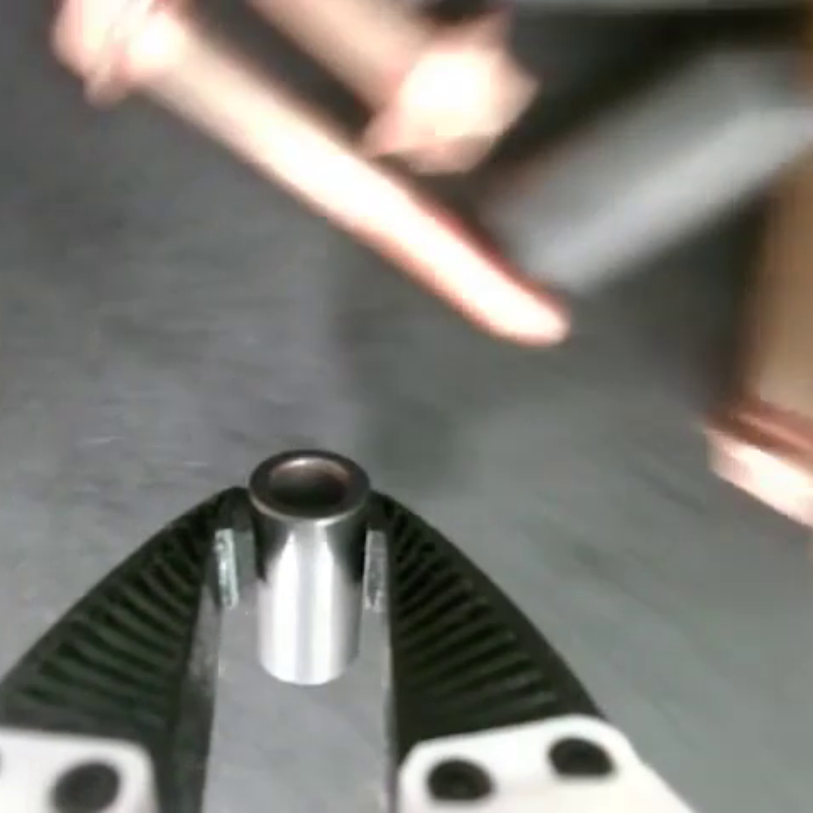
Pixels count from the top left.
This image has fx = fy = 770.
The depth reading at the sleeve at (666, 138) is 10.4 cm.
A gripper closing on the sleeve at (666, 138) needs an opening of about 2.2 cm.
